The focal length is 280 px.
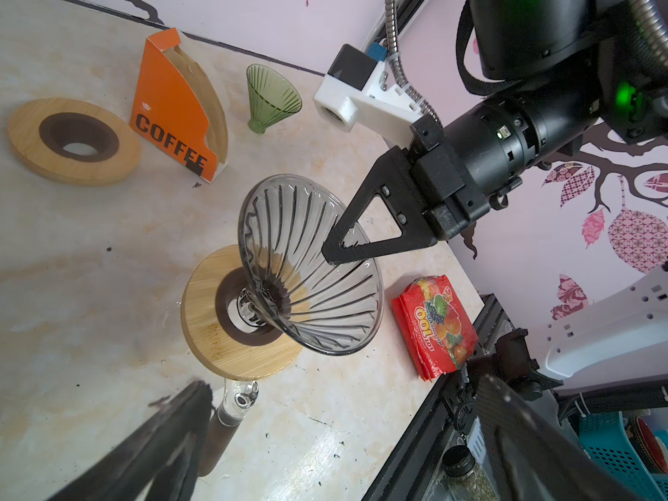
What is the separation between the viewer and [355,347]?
155 mm

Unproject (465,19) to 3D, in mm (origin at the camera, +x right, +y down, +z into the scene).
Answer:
(90, -147, 181)

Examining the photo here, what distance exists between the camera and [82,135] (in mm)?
309

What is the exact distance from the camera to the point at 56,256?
0.26m

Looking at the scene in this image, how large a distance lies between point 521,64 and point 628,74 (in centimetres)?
5.6

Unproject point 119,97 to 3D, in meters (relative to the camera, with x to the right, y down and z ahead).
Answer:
(-0.278, -0.186, 0.364)

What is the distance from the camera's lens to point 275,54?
66.8cm

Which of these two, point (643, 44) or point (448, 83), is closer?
point (643, 44)

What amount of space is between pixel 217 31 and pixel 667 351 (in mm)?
1117

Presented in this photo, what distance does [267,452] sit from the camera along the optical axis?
29.5 cm

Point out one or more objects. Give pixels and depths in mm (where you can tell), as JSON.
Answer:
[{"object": "green dripper", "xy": [274, 97]}, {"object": "wooden collar", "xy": [215, 330], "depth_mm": 197}, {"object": "clear ribbed glass dripper", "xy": [310, 278]}, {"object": "orange COFFEE box", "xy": [171, 117], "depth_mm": 333}]

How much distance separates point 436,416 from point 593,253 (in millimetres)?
502

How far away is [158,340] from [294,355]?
15.1 cm

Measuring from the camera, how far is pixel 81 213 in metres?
0.29

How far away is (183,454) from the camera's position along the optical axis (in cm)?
8.5

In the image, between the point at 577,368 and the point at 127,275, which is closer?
the point at 127,275

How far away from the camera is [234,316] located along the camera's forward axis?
0.21 metres

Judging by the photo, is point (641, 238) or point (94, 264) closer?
point (94, 264)
